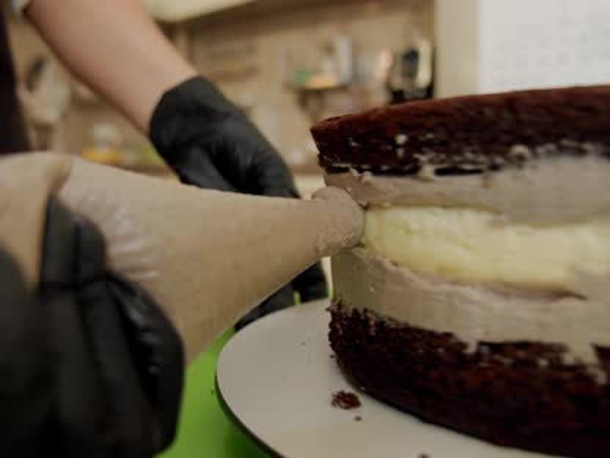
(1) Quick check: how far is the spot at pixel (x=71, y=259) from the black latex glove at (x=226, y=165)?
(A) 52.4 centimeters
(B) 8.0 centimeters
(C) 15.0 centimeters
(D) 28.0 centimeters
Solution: D
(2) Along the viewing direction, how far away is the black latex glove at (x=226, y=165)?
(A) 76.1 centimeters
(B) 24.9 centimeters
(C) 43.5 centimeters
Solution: C
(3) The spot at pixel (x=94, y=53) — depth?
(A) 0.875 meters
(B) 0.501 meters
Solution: B
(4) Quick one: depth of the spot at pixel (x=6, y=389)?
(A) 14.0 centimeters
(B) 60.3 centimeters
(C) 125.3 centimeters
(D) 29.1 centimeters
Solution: A
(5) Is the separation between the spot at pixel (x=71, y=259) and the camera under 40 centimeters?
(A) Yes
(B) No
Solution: A
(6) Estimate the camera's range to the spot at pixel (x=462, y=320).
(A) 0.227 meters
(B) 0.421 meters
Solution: A
